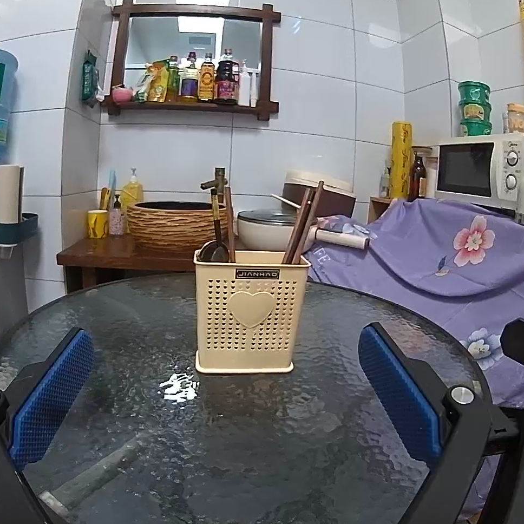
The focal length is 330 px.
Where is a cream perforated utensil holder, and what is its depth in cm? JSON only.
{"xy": [249, 301], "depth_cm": 39.7}
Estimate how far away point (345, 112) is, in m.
1.443
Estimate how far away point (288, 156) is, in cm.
145.6
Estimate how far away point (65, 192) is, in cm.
104.1
